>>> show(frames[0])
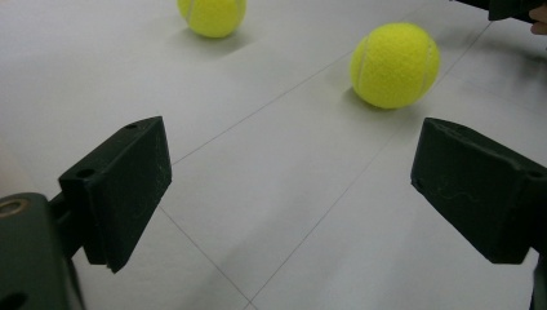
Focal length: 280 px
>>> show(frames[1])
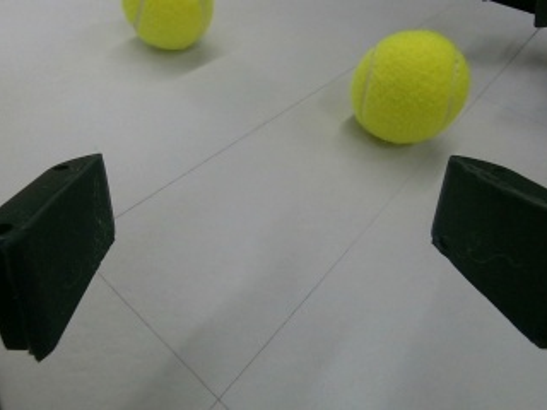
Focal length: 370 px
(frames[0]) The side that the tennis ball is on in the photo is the right.
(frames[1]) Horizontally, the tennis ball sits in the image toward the right.
